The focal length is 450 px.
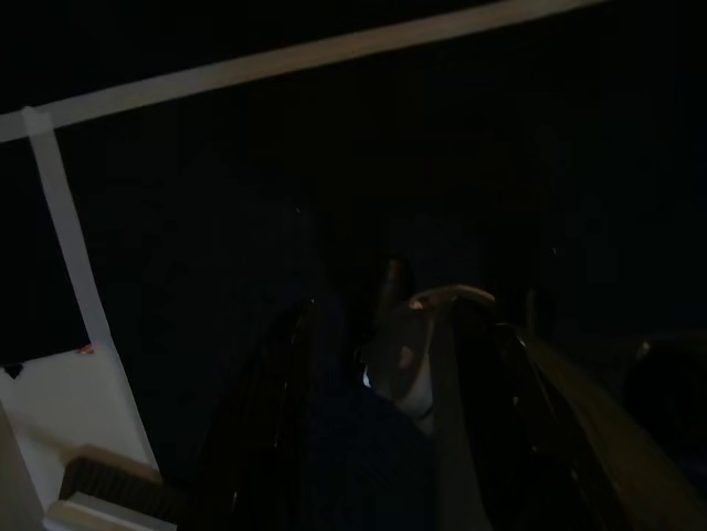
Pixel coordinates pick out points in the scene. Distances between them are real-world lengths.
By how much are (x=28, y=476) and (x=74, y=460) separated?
0.206 ft

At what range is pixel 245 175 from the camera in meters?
0.612

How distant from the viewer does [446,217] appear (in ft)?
2.097

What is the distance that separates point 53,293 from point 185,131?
11.42 inches

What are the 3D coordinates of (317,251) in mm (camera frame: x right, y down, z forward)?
(-55, -13, 629)

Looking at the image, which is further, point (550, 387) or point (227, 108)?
point (227, 108)

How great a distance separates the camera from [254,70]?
597mm

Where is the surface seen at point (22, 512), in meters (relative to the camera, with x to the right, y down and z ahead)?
(-0.473, 0.358, 0.624)

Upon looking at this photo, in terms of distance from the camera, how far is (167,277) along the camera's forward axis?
61.9 centimetres

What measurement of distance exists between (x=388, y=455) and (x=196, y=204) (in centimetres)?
46.4

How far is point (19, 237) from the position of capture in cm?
60.1

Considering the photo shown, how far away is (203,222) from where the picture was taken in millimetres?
615

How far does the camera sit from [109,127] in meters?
0.597

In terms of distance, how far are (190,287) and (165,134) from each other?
21.1 cm

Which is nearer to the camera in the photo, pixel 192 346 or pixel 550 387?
pixel 550 387

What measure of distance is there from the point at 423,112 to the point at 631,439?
1.958 ft

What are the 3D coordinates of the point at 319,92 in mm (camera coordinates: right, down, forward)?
(-50, -230, 608)

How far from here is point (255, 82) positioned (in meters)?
0.600

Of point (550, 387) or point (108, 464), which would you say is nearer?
point (550, 387)

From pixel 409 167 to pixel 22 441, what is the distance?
675 mm

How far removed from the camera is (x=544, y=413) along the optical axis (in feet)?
0.231
